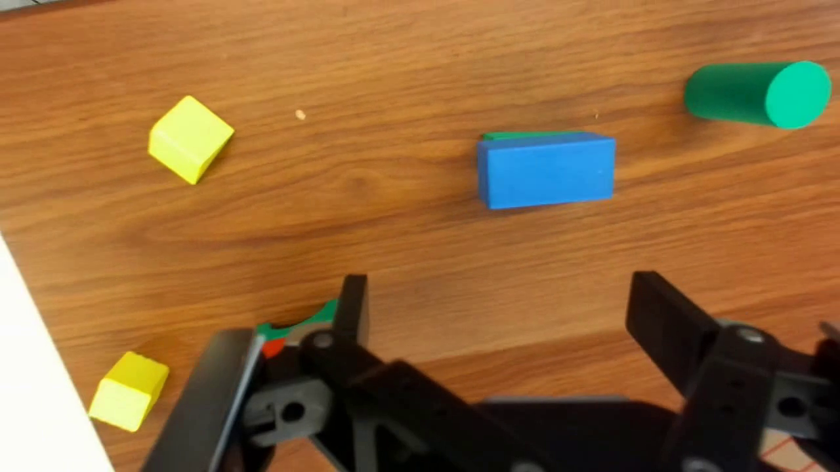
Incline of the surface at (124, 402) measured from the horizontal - 5°
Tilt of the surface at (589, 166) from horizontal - 1°
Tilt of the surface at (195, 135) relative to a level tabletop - 38°
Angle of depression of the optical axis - 72°
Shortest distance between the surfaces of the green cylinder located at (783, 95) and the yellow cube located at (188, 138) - 0.261 meters
